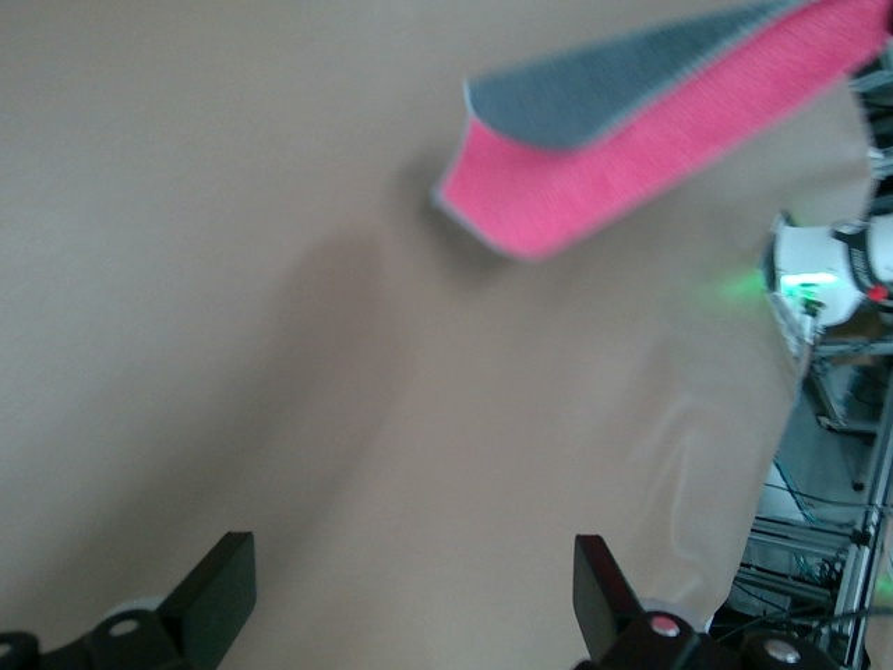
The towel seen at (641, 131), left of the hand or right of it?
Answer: Right
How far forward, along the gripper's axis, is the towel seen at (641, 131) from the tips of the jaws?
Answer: 0.17 metres
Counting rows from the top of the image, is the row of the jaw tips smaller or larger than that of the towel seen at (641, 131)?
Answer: Larger
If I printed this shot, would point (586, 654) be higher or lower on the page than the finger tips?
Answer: Lower
